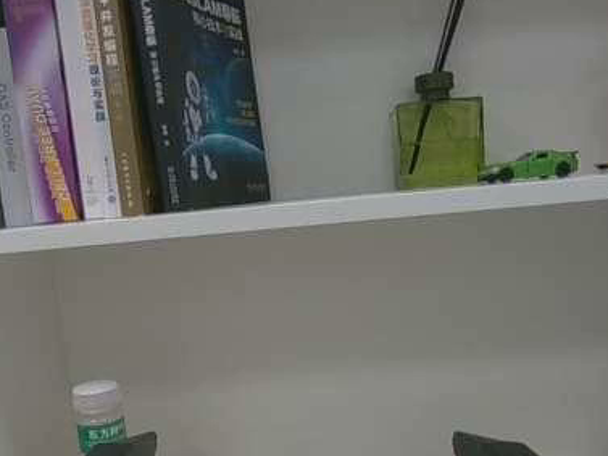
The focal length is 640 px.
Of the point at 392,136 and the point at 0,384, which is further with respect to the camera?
the point at 392,136

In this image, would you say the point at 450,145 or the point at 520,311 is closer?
the point at 450,145

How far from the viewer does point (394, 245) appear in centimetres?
72.6

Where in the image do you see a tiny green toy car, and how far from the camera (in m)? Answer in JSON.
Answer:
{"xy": [529, 166], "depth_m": 0.533}

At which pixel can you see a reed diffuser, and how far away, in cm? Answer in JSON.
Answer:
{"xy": [441, 129], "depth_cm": 68.5}

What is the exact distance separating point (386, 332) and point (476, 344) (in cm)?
10.6

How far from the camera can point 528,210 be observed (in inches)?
27.98

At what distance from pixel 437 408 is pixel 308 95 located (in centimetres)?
38.7

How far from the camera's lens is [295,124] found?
0.712m

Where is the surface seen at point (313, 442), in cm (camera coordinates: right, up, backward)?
(1.2, -25.6, -73.7)

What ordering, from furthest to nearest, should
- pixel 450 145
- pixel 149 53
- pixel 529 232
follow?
1. pixel 529 232
2. pixel 450 145
3. pixel 149 53

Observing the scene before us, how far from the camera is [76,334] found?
718mm

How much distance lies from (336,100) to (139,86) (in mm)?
250

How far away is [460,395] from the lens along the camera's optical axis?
0.740 metres

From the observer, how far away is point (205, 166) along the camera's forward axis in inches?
22.37

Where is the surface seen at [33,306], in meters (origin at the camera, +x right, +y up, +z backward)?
(-0.284, -0.083, -0.649)

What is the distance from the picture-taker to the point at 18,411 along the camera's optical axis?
57.9 cm

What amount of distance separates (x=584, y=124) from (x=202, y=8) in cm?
42.8

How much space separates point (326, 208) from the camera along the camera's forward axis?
459mm

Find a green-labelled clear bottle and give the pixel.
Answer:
(97, 416)
